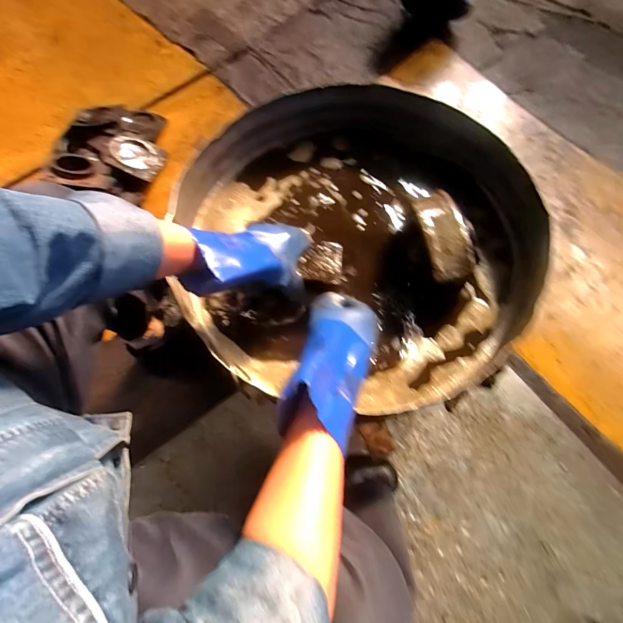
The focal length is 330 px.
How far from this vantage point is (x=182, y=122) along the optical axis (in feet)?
4.087

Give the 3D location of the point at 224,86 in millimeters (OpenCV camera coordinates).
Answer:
(-318, -829, 1221)

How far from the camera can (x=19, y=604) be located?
165 mm

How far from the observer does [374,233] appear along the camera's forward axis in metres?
0.607

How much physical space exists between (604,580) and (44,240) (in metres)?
1.063

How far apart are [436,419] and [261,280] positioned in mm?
545

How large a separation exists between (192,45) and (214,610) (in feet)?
5.746

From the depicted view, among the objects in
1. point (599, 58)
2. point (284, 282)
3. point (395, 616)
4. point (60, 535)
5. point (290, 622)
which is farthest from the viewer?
point (599, 58)

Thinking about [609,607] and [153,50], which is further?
[153,50]

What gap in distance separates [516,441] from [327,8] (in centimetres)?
181.7

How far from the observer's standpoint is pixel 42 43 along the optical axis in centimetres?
148.8

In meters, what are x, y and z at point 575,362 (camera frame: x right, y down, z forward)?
(0.678, 0.131, 0.851)

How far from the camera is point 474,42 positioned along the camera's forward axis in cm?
129.3

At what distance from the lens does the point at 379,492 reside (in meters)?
0.515

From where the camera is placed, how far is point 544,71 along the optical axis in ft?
4.034

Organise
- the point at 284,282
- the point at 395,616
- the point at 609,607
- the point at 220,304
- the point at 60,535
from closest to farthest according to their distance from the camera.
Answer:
1. the point at 60,535
2. the point at 395,616
3. the point at 284,282
4. the point at 220,304
5. the point at 609,607

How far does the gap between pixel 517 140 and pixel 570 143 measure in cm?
20.4

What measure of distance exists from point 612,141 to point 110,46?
198.5cm

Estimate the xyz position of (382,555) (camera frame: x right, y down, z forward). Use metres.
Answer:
(0.066, 0.223, 0.308)

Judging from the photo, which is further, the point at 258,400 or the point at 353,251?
the point at 258,400

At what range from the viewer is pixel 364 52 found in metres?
1.236

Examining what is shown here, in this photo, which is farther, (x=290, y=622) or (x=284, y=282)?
(x=284, y=282)

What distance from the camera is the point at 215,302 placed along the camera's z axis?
0.570m
